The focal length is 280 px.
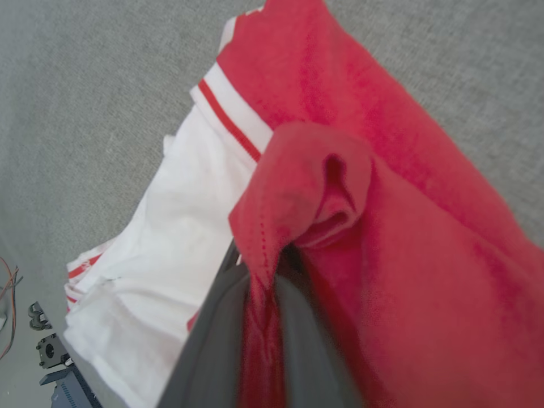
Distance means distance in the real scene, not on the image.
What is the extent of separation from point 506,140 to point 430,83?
2.9 centimetres

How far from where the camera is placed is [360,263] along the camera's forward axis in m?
0.089

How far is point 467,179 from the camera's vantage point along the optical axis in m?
0.085

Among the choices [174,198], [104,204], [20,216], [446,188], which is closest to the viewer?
[446,188]

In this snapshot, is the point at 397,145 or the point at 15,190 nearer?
the point at 397,145

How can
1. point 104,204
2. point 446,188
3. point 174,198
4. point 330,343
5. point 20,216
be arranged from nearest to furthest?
point 330,343 → point 446,188 → point 174,198 → point 104,204 → point 20,216

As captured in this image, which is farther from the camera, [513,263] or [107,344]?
[107,344]

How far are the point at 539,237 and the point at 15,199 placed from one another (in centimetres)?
30.4

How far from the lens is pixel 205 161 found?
10.4cm

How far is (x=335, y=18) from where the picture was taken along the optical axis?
0.352ft

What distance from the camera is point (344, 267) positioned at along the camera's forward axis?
0.091 metres

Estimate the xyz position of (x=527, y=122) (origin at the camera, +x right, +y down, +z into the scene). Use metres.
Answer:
(0.076, -0.024, 0.085)

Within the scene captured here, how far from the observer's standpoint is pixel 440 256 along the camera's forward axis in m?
0.082

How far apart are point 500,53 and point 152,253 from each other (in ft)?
0.471

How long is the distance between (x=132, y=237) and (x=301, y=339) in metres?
0.093

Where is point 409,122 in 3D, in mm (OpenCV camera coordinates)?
(43, -26, 90)

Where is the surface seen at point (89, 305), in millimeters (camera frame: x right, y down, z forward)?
(-79, 44, 114)

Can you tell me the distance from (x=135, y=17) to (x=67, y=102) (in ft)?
0.235

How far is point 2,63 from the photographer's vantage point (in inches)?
8.41

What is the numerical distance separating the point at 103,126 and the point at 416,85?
0.157 meters

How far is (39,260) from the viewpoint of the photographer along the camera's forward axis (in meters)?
0.186

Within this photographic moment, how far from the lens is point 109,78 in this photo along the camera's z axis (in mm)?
153

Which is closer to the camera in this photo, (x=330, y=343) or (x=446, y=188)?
(x=330, y=343)
